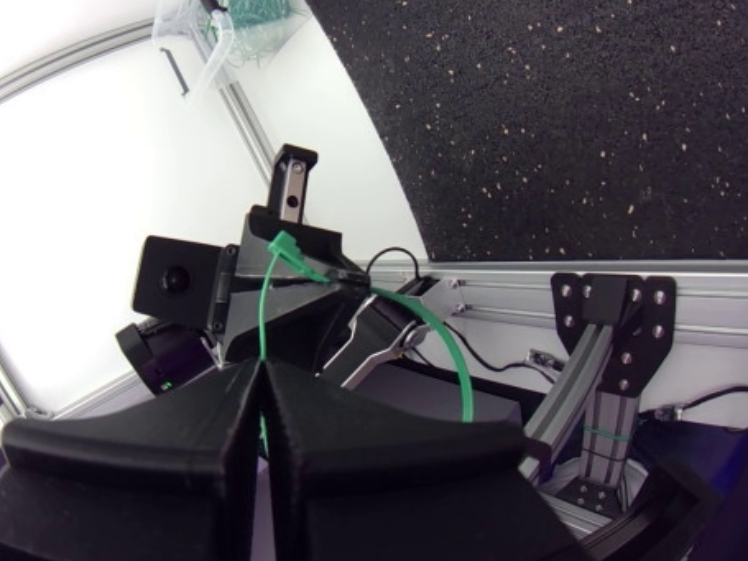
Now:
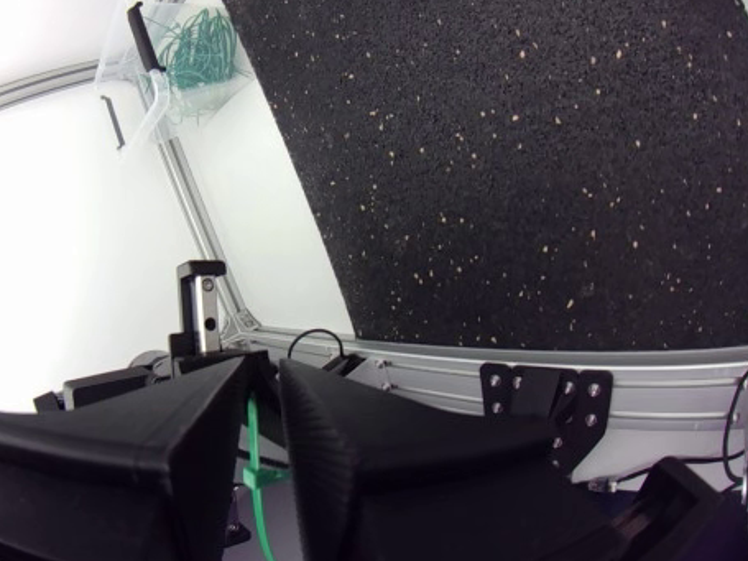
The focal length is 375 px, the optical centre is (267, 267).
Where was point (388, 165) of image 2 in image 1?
[449, 83]
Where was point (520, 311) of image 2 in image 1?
[585, 219]
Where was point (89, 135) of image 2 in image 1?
[151, 89]
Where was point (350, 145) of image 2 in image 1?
[411, 68]
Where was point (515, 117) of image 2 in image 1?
[559, 28]
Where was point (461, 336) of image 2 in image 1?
[530, 249]
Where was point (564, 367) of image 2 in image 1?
[630, 274]
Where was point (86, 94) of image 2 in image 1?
[146, 49]
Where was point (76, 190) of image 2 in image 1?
[143, 140]
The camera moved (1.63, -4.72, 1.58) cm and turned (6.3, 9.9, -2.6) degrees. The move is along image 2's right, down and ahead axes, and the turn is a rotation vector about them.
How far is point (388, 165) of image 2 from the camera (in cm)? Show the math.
Same point in image 1: (449, 83)
Lens distortion: too large to triangulate
Depth ~ 39.0 cm
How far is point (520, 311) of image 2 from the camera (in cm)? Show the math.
Same point in image 1: (585, 219)
Lens distortion: too large to triangulate
Depth ~ 32.0 cm
